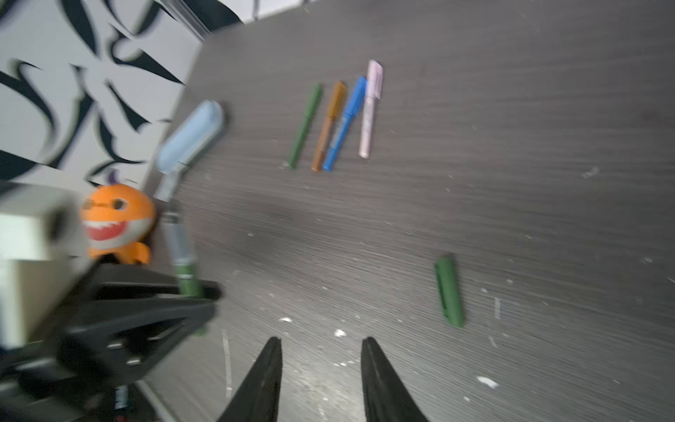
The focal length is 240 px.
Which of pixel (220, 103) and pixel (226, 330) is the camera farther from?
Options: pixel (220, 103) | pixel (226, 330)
pixel (220, 103)

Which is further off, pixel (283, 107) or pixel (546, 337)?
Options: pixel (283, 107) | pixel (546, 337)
pixel (283, 107)

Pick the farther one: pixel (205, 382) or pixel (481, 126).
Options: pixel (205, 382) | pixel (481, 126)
pixel (205, 382)

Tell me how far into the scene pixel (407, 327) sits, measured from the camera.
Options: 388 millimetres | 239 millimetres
239 millimetres

